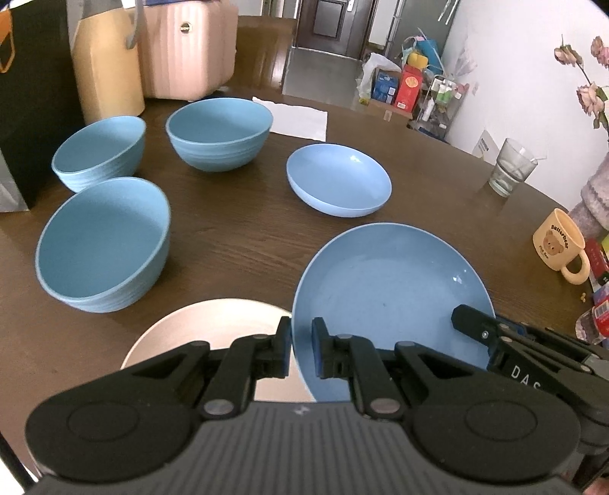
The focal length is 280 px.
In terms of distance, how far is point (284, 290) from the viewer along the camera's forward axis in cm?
28.8

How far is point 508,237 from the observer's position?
40.8 centimetres

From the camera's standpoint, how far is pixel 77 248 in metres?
0.237

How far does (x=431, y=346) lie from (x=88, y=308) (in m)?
0.270

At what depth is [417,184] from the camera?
0.443m

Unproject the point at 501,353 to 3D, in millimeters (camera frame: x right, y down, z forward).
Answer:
(110, 55, 122)

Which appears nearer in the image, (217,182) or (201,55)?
(217,182)

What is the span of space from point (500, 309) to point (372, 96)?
5.888 feet

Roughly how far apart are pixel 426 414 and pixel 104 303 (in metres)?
0.231

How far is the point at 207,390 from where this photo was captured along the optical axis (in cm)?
6.3

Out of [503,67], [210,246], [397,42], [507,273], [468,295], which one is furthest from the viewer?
[397,42]

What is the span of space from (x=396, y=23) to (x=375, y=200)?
112.79 inches

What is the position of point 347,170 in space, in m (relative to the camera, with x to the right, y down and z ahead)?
(0.067, -0.126, 0.409)

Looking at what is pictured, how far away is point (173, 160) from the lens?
1.294 feet

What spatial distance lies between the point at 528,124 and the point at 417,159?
0.904 metres

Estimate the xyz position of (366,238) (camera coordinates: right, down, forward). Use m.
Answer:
(0.043, -0.011, 0.189)

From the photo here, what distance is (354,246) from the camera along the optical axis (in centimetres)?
18.8

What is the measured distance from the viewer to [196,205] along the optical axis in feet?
1.123

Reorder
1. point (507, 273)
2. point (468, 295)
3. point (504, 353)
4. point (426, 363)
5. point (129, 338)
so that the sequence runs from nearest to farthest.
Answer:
point (426, 363) → point (504, 353) → point (468, 295) → point (129, 338) → point (507, 273)

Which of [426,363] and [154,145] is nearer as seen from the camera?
[426,363]

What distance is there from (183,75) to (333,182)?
38.9 cm

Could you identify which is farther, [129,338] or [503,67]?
[503,67]
